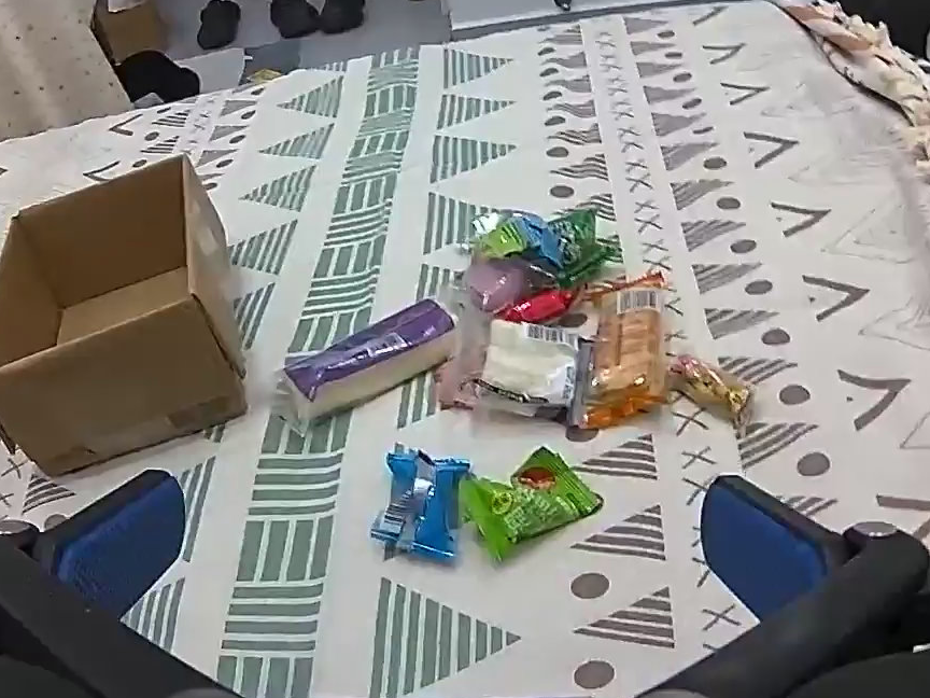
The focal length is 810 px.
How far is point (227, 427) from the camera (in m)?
0.496
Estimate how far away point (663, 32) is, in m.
0.766
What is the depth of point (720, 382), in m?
0.422
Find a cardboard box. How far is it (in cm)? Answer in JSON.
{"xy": [104, 350], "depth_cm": 43.5}
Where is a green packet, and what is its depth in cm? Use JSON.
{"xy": [547, 497], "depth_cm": 39.4}
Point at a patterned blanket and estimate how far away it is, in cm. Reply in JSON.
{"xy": [732, 161], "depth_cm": 59.3}
